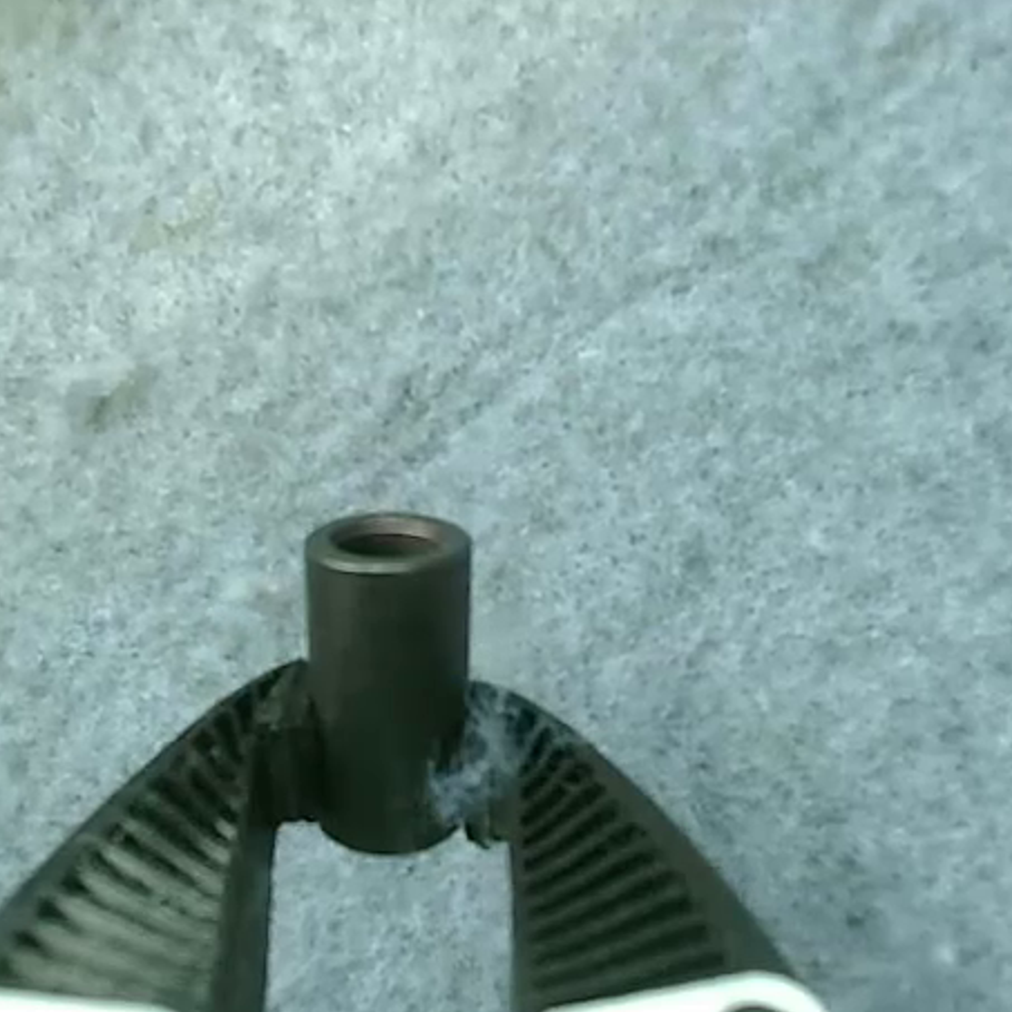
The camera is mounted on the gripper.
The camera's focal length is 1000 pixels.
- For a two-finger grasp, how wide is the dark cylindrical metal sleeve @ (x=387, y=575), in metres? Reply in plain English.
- The true width of the dark cylindrical metal sleeve @ (x=387, y=575) is 0.017 metres.
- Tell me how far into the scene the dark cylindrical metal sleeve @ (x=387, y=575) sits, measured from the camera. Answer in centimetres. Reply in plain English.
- Along the camera's viewing axis, the dark cylindrical metal sleeve @ (x=387, y=575) is 10.3 centimetres out.
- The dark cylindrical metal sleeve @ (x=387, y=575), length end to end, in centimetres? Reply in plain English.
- The real-world length of the dark cylindrical metal sleeve @ (x=387, y=575) comes to approximately 3.7 centimetres.
